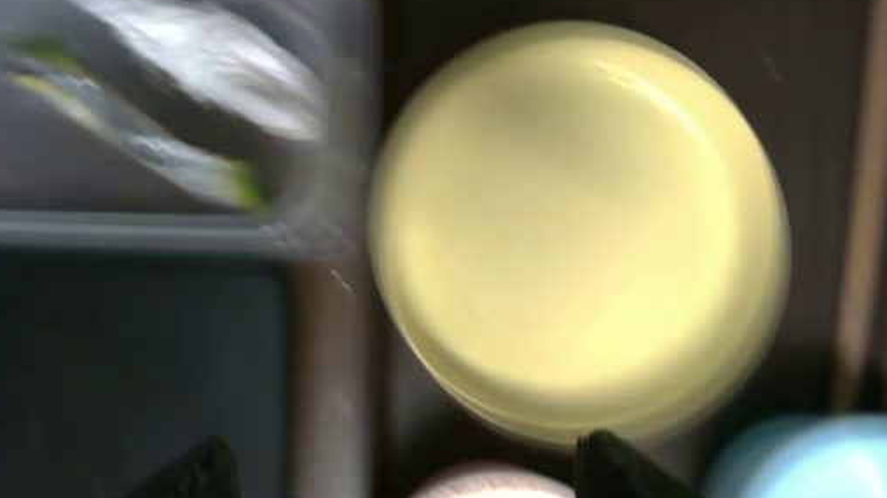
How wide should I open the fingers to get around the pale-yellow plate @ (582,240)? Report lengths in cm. I'd estimate 18.4 centimetres.
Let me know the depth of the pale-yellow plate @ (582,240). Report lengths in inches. Around 10.8 inches.
